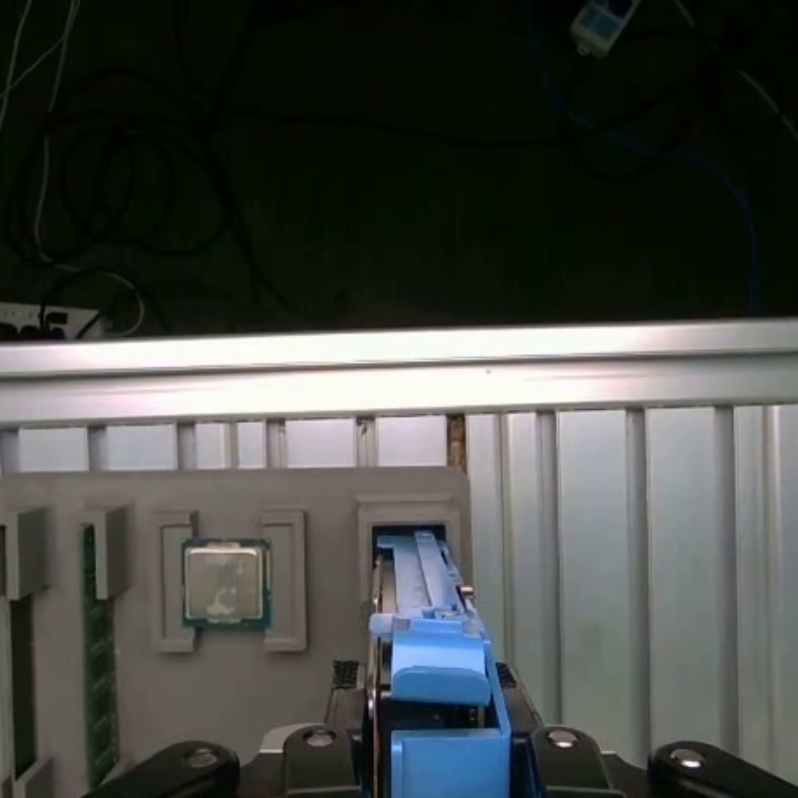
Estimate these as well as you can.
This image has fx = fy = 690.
Operator: To stretch a string straight from the camera to one object, which needs the longer string, the processor chip at (225,581) or the disk?
Robot: The processor chip.
Operator: Counting the disk and the processor chip at (225,581), how many lie further left in the image than the processor chip at (225,581): none or one?
Robot: None.
Operator: Which direction, right or left as seen by the camera, moves the processor chip at (225,581) horizontally farther from the disk?
Robot: Left.
